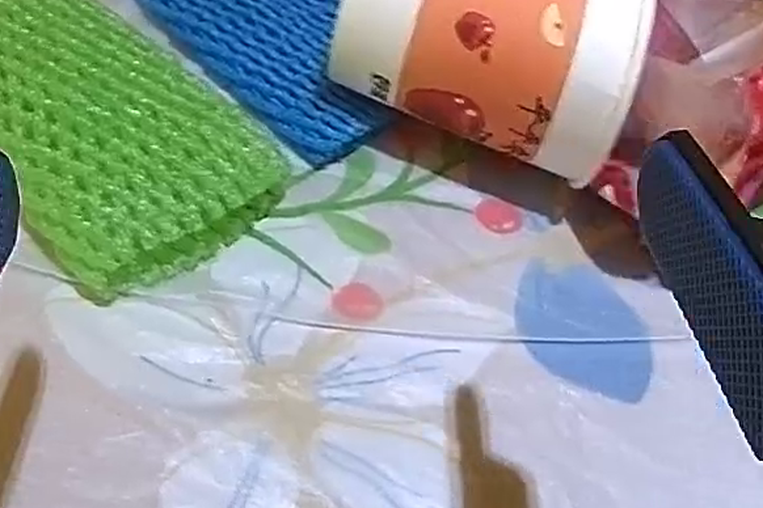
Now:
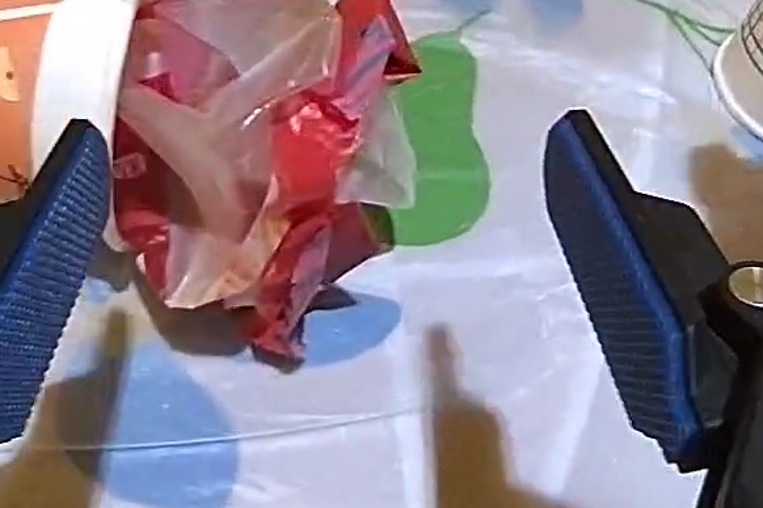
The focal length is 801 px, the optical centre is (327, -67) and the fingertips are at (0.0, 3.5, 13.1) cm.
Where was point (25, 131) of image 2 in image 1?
[563, 73]
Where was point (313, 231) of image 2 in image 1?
[758, 166]
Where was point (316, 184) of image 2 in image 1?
out of view
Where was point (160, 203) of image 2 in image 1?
[632, 150]
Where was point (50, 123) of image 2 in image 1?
[585, 67]
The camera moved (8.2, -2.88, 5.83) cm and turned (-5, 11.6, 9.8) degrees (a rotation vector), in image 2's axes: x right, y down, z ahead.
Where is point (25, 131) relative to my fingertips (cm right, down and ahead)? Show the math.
Same point in image 1: (563, 73)
Lens distortion: too large to triangulate
Depth ≈ 14.6 cm
Right of the camera ≈ -5.9 cm
Down from the camera ≈ 3.9 cm
Offset = (right, down, depth) - fingertips = (-5.9, 3.9, 14.6) - (0.0, 3.5, 13.1) = (-5.9, 0.4, 1.5) cm
If I closed now, would that point be between the fingertips? no
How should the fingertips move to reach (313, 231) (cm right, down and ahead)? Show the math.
Same point in image 1: (758, 166)
Lens distortion: too large to triangulate
Depth ≈ 14.3 cm
Right of the camera ≈ -0.3 cm
Down from the camera ≈ 5.6 cm
Offset = (right, down, depth) - fingertips = (-0.3, 5.6, 14.3) - (0.0, 3.5, 13.1) = (-0.3, 2.1, 1.2) cm
If I closed now, would that point be between the fingertips? no
